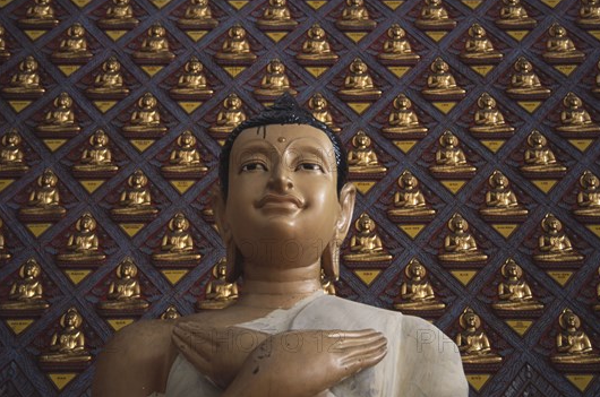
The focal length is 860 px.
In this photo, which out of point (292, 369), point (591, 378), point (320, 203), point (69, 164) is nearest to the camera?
point (292, 369)

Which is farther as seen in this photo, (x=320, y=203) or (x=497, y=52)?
(x=497, y=52)

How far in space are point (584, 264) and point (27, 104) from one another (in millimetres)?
3502

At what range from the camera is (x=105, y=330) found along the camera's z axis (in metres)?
4.56

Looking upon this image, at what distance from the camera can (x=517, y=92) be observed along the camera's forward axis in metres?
5.40

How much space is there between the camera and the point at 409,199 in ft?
16.4

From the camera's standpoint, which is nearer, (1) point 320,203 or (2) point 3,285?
(1) point 320,203

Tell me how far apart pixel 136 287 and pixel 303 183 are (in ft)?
6.62

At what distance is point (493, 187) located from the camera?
16.5 feet

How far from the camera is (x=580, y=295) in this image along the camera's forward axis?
4.65 m

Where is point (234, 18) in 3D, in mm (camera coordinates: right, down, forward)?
(-442, -1222, 5800)

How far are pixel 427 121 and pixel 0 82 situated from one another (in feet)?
8.98

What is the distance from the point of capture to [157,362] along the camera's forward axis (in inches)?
110

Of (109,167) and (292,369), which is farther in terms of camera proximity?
(109,167)

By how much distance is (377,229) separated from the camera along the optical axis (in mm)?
4927

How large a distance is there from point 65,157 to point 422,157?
7.12 feet

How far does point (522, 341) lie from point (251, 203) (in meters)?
2.17

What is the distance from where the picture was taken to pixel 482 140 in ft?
17.2

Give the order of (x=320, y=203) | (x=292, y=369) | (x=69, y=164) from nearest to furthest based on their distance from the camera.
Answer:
(x=292, y=369) < (x=320, y=203) < (x=69, y=164)

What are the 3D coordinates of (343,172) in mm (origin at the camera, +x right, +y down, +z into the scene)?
(168, -100, 3296)

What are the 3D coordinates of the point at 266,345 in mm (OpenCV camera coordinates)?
(-97, 426, 2481)

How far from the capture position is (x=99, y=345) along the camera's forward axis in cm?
454

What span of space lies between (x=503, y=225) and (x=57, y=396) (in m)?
2.60
